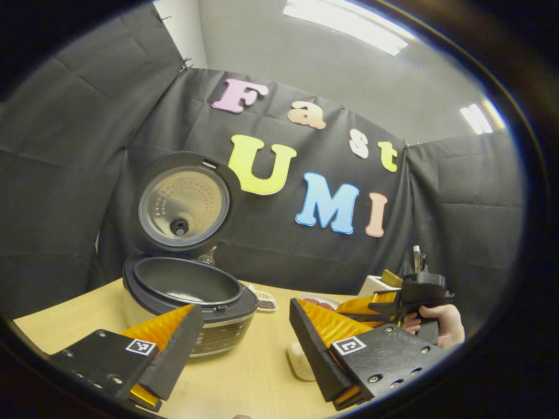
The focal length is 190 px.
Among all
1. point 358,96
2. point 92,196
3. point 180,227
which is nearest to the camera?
point 180,227

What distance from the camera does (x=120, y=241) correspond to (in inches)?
24.22

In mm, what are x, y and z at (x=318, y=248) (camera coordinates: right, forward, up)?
(219, 993, -242)

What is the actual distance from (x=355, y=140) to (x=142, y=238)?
52.09 inches

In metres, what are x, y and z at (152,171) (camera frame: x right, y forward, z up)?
(-0.230, 0.278, 0.082)

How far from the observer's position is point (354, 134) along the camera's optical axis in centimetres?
114.8

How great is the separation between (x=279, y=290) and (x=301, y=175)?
67.0 cm

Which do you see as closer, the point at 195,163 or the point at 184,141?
the point at 195,163

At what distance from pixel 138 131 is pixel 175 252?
31.67 inches

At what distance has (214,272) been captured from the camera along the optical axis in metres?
0.397

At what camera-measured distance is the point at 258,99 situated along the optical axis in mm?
983

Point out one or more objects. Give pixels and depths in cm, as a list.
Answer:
- rice cooker (190, 294): 35.3 cm

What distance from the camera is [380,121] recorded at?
1.629m

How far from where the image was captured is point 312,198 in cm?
98.3

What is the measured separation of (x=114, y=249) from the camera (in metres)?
0.594

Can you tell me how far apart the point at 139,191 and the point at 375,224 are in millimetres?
1237

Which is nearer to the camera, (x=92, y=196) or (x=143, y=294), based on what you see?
(x=143, y=294)

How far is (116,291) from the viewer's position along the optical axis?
300mm
